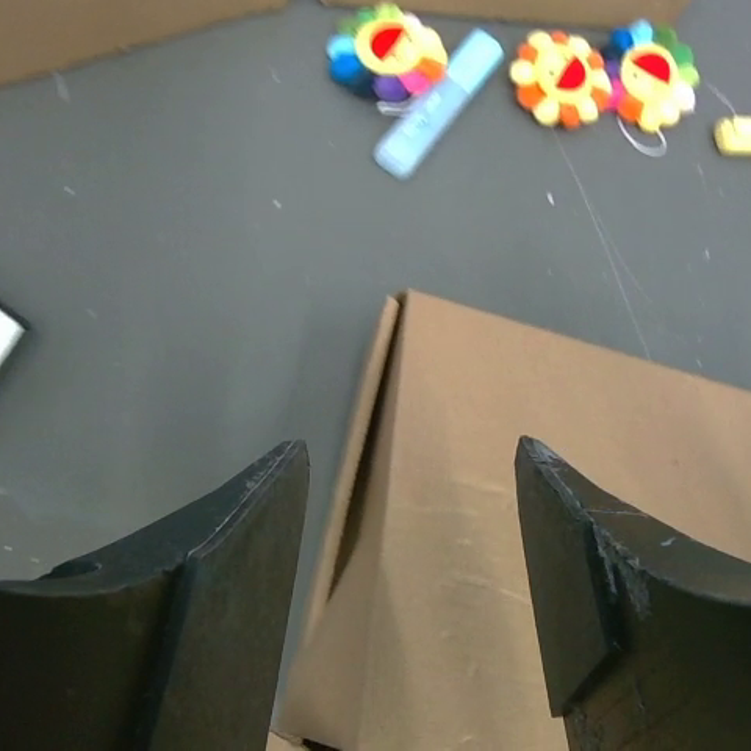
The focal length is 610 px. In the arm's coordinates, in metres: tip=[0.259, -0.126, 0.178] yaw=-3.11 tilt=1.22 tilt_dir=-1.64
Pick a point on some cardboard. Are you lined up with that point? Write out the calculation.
Cardboard: pixel (420, 657)
Where the gripper would land if lowered vertically: (332, 519)
Offset right in the image ≈ 0.018 m
Offset up in the image ≈ -0.051 m
Image right, in the arm's axes = (cos(yaw), sin(yaw)) = (cos(-3.11), sin(-3.11)) = (-1.000, -0.032)
Image up, in the arm's axes = (-sin(yaw), cos(yaw)) = (0.032, -1.000)
Move = offset right × image right + offset up × image up = 0.018 × (-1.000, -0.032) + (-0.051) × (0.032, -1.000) = (-0.020, 0.050) m
New position = tip + move = (0.259, -0.126) + (-0.020, 0.050) = (0.239, -0.076) m
Length of the move = √((-0.020)² + 0.050²) = 0.054 m
Lined up (within 0.02 m)? 0.054 ≥ 0.02, so no
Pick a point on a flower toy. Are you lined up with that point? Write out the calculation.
Flower toy: pixel (388, 58)
Where the gripper would land if lowered vertically: (332, 519)
Offset right in the image ≈ 0.019 m
Offset up in the image ≈ 0.266 m
Image right, in the arm's axes = (cos(yaw), sin(yaw)) = (cos(-3.11), sin(-3.11)) = (-1.000, -0.032)
Image up, in the arm's axes = (-sin(yaw), cos(yaw)) = (0.032, -1.000)
Move = offset right × image right + offset up × image up = 0.019 × (-1.000, -0.032) + 0.266 × (0.032, -1.000) = (-0.010, -0.267) m
New position = tip + move = (0.259, -0.126) + (-0.010, -0.267) = (0.249, -0.393) m
Length of the move = √((-0.010)² + (-0.267)²) = 0.267 m
Lined up (within 0.02 m)? 0.267 ≥ 0.02, so no
